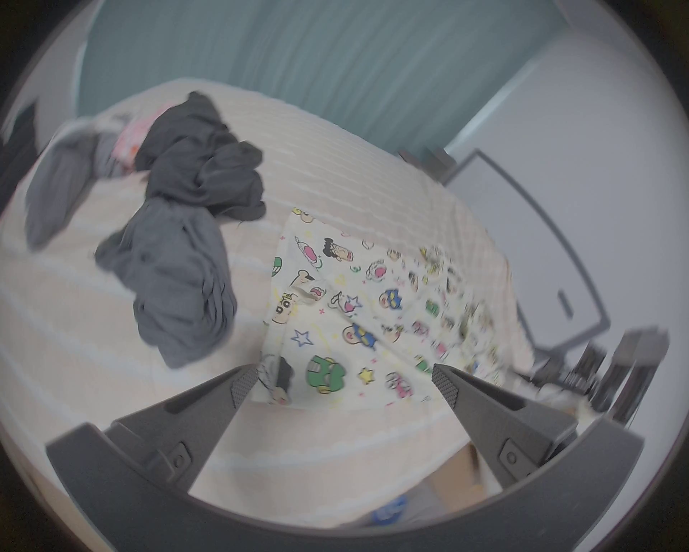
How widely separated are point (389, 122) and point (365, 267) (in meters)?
1.51

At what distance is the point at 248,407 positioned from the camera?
150mm

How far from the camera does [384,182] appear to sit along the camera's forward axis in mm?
682

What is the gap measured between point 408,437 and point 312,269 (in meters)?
0.28

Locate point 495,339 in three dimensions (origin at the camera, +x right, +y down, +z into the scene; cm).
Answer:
(49.0, 20.3, 48.0)

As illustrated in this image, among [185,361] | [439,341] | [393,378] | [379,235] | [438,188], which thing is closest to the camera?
[185,361]

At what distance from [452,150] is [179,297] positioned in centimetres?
198.4

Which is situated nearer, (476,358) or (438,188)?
(476,358)

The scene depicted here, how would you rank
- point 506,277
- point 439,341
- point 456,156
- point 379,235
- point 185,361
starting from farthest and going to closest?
point 456,156
point 506,277
point 379,235
point 439,341
point 185,361

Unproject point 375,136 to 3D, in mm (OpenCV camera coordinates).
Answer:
(259, -1151, 1297)

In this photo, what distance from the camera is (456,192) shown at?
1.24 metres

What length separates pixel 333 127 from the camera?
33.30 inches

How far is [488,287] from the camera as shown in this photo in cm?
61.7

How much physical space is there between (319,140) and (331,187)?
356 millimetres

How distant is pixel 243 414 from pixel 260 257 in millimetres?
199

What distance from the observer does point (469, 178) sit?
1.16m

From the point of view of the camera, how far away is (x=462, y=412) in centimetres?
6.1

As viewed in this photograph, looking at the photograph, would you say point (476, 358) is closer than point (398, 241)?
Yes

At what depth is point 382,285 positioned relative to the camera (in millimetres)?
340

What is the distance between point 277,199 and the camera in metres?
0.33

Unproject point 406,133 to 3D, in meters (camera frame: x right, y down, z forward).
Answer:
(0.528, -1.209, 1.290)

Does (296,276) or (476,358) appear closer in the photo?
(296,276)

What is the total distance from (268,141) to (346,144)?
1.447 feet
